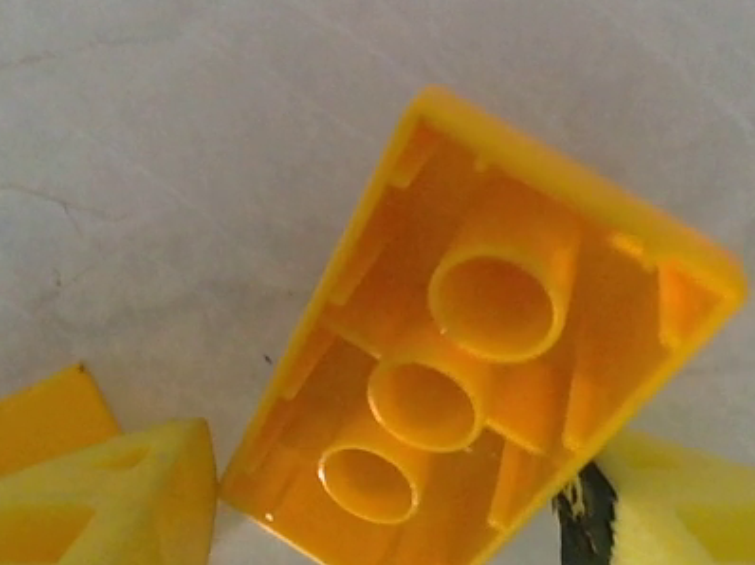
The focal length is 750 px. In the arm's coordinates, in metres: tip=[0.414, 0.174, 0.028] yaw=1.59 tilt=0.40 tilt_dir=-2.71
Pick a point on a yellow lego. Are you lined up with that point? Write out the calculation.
Yellow lego: pixel (503, 306)
Where the gripper would land: (382, 458)
Error right in the picture ~ 0.015 m
Error up in the picture ~ 0.024 m
Picture right, in the arm's axes = (cos(yaw), sin(yaw)) = (cos(1.59), sin(1.59)) = (-0.019, 1.000)
Picture up, in the arm's axes = (-sin(yaw), cos(yaw)) = (-1.000, -0.019)
Move = error right * picture right + error up * picture up = 0.015 * (-0.019, 1.000) + 0.024 * (-1.000, -0.019) = (-0.024, 0.015) m
New position = tip + move = (0.414, 0.174) + (-0.024, 0.015) = (0.390, 0.189) m
Length of the move = sqrt((-0.024)**2 + 0.015**2) = 0.028 m
Lined up (within 0.02 m)? 0.028 >= 0.02, so no
